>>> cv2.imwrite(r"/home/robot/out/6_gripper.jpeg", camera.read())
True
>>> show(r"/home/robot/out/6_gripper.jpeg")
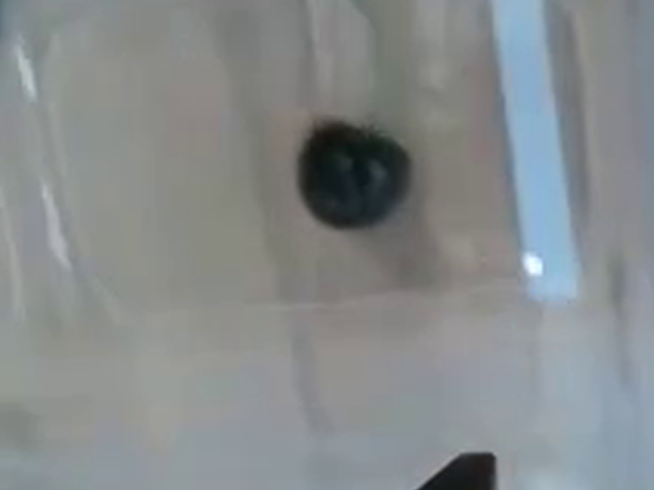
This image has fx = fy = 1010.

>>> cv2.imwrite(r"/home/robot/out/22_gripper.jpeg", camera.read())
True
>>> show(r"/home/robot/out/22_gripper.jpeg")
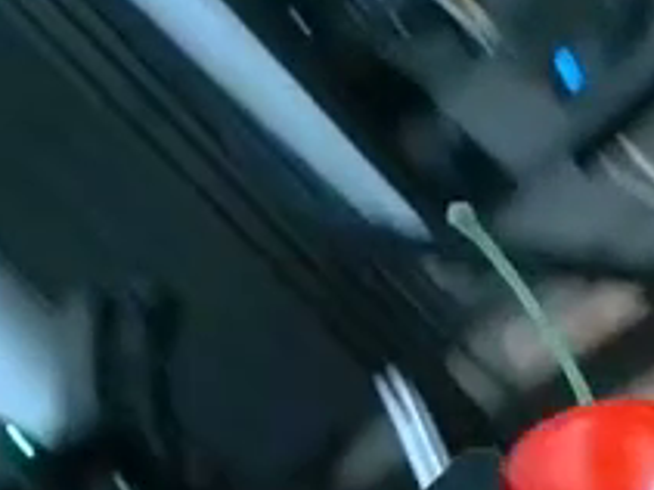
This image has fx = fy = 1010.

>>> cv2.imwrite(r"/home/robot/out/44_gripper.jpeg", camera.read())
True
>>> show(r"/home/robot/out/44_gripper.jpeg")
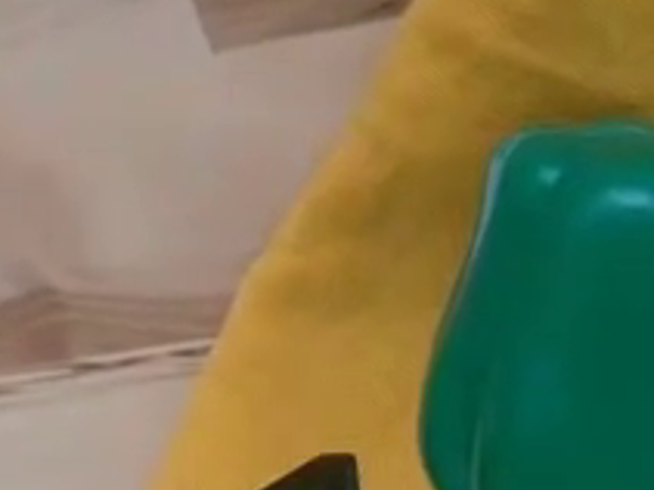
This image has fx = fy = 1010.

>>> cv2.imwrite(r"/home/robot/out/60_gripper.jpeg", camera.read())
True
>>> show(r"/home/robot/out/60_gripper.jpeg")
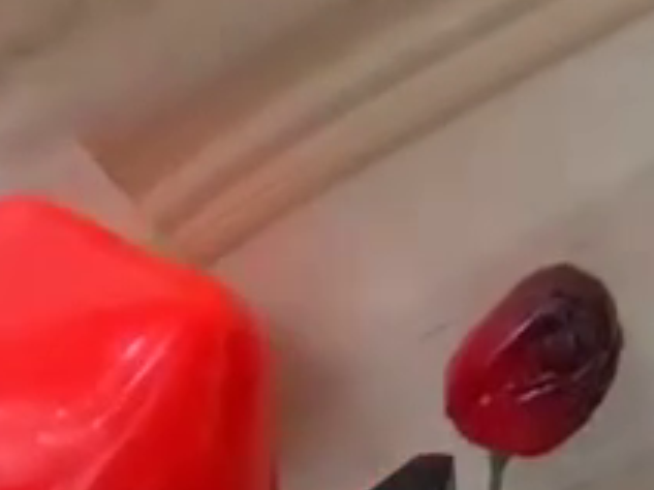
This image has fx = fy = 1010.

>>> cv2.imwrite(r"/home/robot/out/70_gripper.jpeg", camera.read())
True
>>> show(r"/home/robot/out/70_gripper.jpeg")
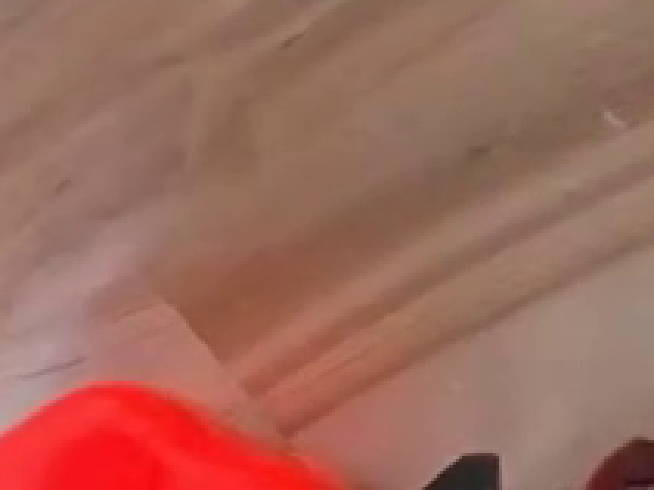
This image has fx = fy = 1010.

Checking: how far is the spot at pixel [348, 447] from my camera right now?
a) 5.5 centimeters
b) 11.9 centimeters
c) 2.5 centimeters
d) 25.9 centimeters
b)
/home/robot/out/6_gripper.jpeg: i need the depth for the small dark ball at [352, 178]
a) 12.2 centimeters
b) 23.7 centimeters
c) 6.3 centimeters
b)
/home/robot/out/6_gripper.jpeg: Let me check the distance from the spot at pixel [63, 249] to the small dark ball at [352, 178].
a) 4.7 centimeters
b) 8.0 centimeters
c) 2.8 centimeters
b)
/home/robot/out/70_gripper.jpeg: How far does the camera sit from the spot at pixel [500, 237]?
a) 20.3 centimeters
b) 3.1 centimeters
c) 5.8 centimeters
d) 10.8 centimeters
d)
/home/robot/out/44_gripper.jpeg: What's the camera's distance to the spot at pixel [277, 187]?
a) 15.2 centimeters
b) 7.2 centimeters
a)
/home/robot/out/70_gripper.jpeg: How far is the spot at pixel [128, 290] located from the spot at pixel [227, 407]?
1.7 centimeters
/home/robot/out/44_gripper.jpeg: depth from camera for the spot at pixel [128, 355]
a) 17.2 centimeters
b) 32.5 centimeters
a)
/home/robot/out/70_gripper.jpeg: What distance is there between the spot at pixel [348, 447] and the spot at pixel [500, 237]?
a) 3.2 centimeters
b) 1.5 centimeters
a)
